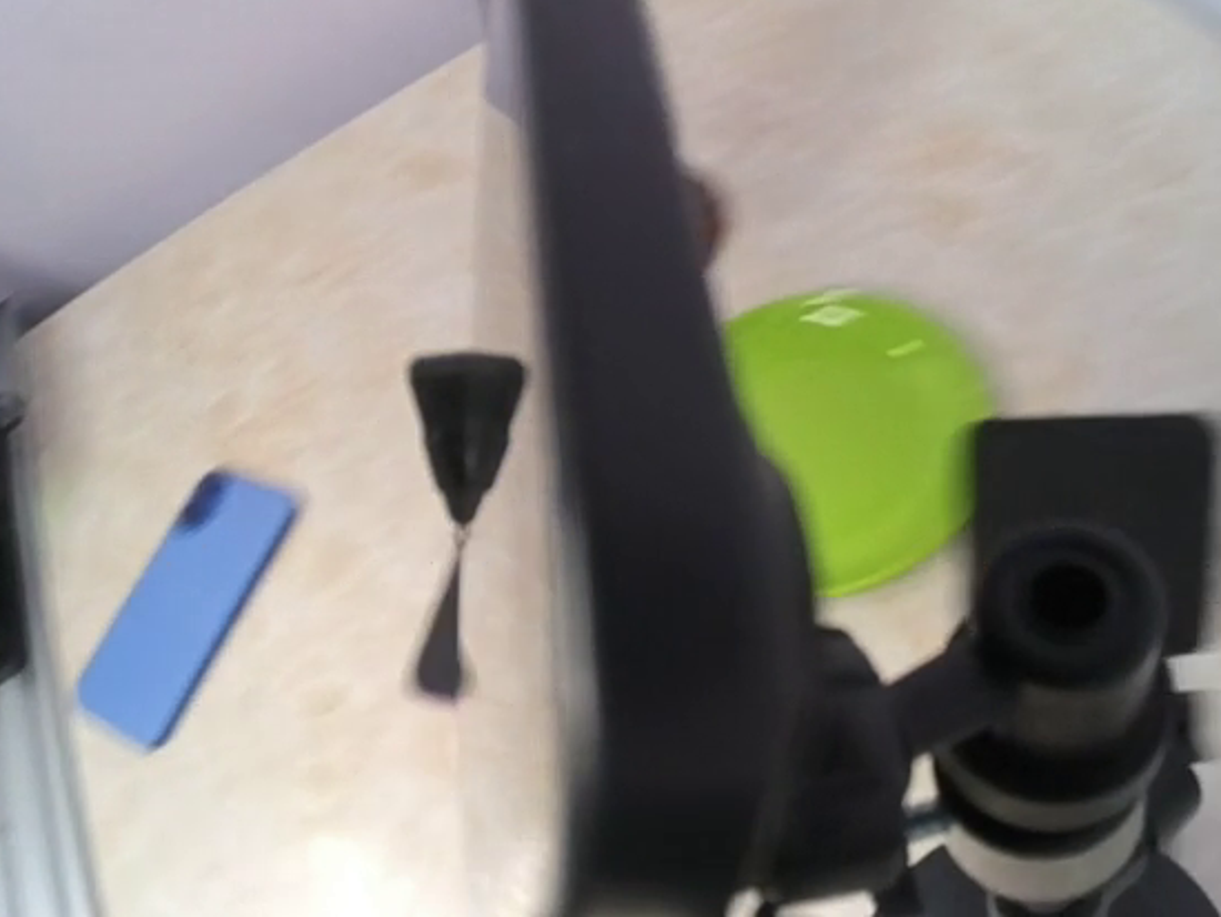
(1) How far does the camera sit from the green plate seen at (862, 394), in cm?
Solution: 49.3 cm
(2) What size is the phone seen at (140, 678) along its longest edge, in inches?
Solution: 5.7 in
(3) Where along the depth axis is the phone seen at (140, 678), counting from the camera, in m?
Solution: 0.535 m
